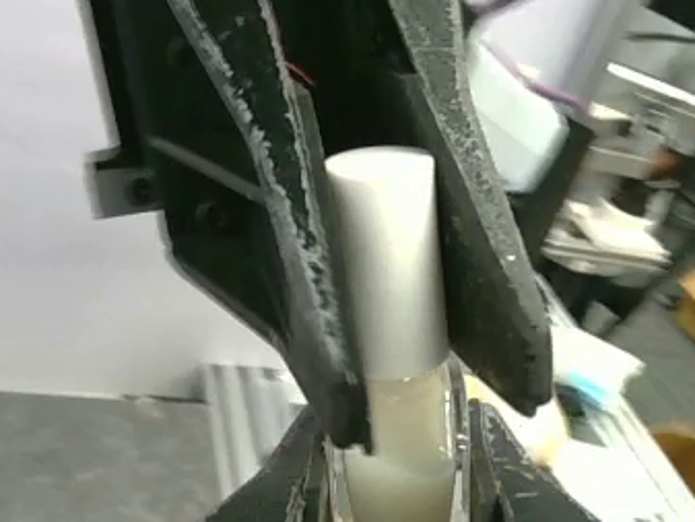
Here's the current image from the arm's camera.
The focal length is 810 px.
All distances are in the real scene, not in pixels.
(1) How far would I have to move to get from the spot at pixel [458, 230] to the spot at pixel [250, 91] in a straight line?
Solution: 3.4 centimetres.
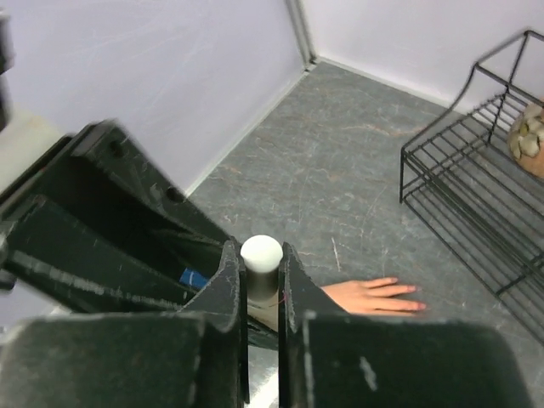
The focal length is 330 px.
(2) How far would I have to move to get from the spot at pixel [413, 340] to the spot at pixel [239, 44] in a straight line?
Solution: 83.8 centimetres.
